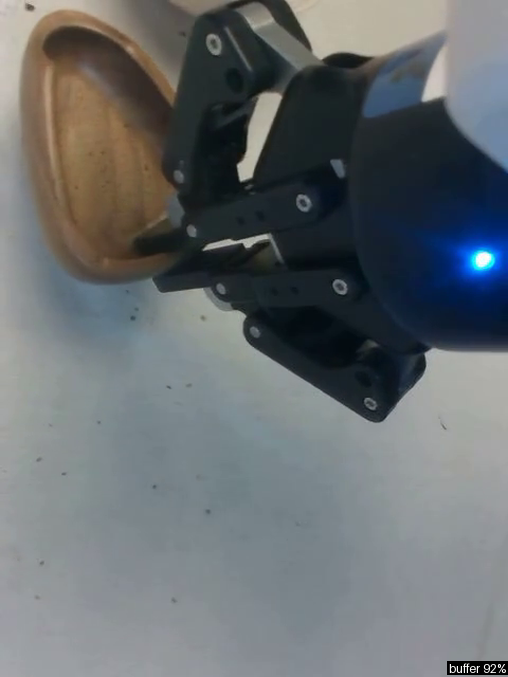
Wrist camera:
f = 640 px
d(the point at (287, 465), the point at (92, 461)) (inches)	5
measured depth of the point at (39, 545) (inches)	11
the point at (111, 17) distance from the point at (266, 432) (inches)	9
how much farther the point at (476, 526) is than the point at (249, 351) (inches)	6
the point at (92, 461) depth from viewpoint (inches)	11
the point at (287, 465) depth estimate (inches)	15
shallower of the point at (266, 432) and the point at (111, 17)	point at (111, 17)
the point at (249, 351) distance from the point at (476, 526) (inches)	11
